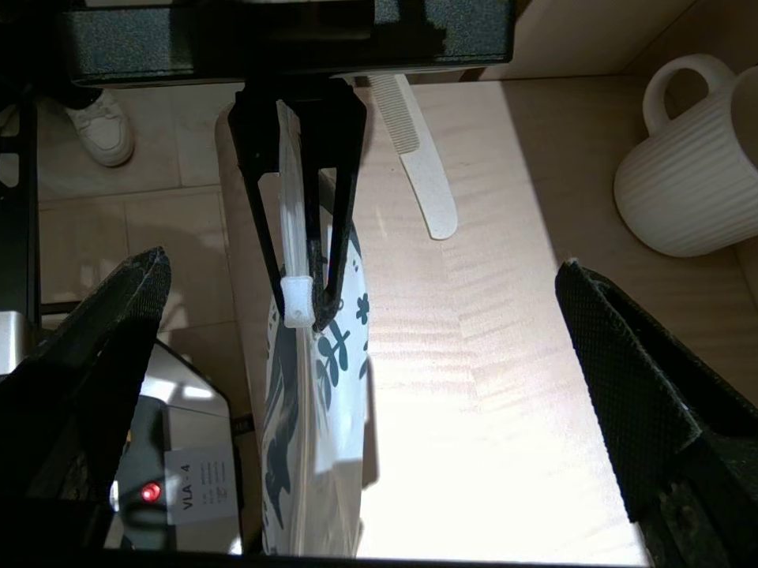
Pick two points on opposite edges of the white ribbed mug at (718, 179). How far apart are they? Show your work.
True span: about 12.2 cm
Opposite edges: (718, 58), (718, 249)
Span in the image = 249 - 58 = 191 px
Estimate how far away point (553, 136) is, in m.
0.381
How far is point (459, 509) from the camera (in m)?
0.292
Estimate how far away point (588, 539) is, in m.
0.299
